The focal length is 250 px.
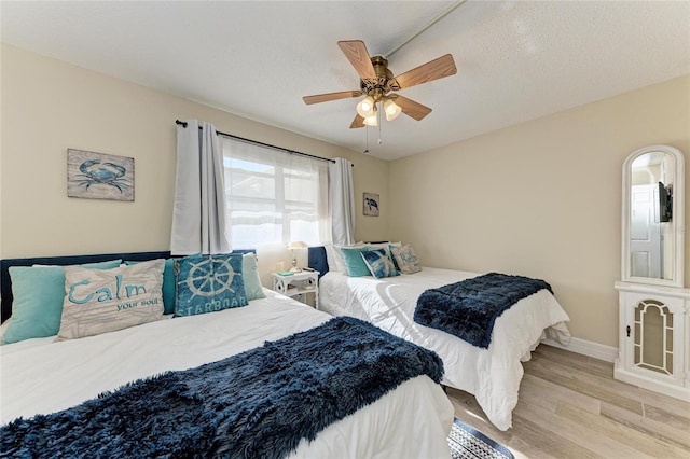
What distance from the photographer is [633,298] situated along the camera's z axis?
84.4 inches

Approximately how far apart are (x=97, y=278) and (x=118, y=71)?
5.36 ft

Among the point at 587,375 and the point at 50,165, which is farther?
the point at 587,375

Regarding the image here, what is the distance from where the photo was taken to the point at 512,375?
1.68 meters

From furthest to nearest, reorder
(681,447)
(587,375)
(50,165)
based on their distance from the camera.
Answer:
(587,375)
(50,165)
(681,447)

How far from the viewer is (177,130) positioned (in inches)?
91.8

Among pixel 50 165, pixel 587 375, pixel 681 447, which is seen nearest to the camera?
pixel 681 447

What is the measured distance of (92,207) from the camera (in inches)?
77.6

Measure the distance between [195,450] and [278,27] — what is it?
2.05 metres

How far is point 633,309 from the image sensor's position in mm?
2156

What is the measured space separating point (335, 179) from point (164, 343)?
106 inches

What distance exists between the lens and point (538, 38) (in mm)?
1671

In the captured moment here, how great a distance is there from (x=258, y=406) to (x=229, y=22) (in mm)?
2007

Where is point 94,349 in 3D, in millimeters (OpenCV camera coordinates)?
(-1275, 611, 1289)

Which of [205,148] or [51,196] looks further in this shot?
[205,148]

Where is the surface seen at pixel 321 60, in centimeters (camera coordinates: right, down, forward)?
(-17, -125, 187)

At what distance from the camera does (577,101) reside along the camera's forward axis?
2.50 m

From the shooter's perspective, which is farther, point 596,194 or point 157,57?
point 596,194

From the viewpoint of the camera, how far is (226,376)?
1.02 metres

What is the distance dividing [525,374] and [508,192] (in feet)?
6.48

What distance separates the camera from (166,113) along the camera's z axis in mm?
2299

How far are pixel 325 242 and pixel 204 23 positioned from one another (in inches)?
99.0

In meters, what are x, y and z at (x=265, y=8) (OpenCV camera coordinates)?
(-0.45, -1.25, 1.43)
